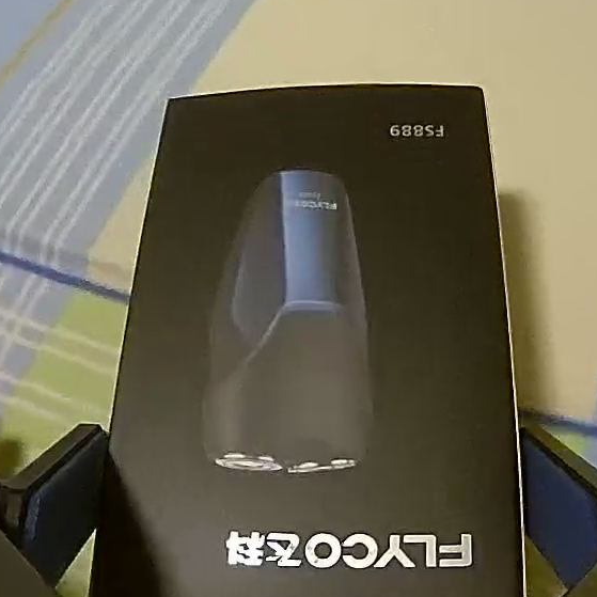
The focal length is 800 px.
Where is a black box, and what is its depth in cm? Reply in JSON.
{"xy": [314, 442], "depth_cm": 12.5}
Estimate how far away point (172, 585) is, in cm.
11.5
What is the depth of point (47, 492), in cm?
10.8
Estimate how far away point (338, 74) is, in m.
0.257
